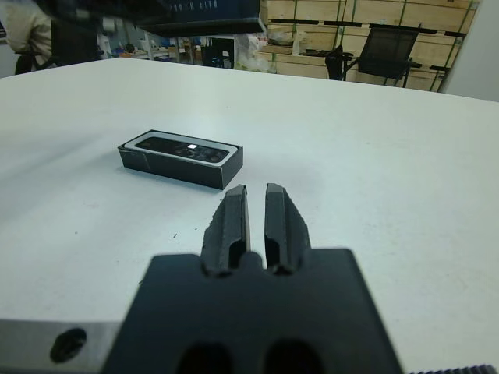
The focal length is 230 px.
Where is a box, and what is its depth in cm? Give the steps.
Position in the image: (189, 159)
Endpoints: (120, 146), (238, 169)
Size in the image = √((238 − 120)² + (169 − 146)²) = 120 px
Real size ≈ 11.7 cm
Distance = focal length × real size / size in the image = 230 × 11.7 / 120 = 22.4 cm
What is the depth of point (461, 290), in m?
0.143
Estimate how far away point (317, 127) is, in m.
0.348
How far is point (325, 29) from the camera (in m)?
2.234
